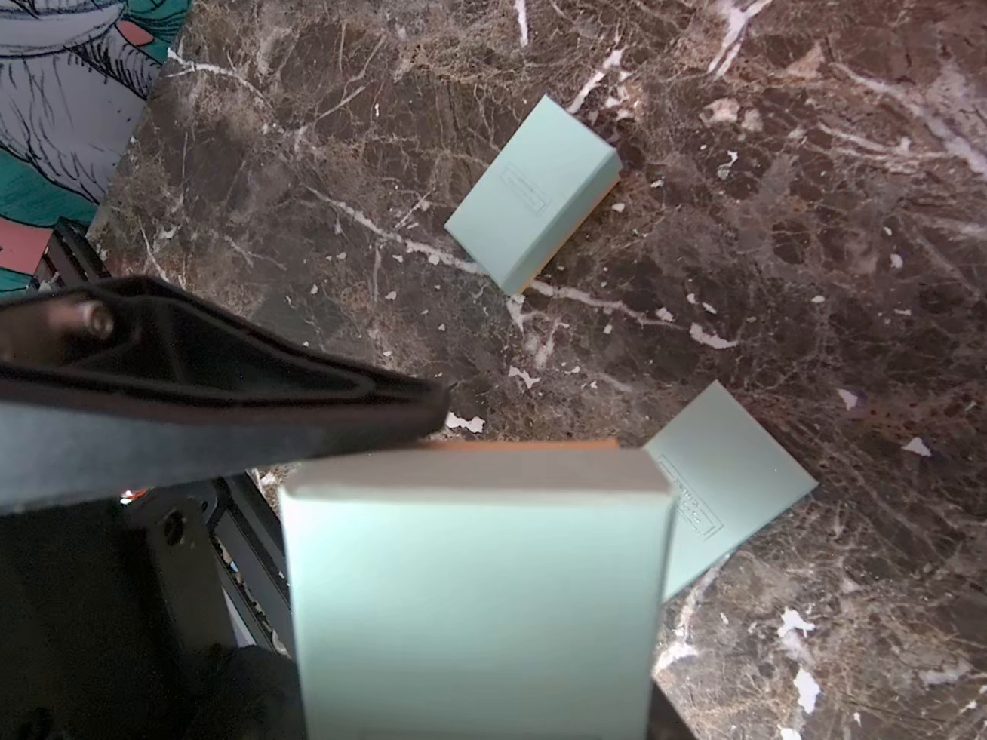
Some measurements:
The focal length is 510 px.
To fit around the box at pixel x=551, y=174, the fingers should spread 5.5 cm.
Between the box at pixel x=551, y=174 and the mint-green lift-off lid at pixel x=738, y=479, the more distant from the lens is the box.
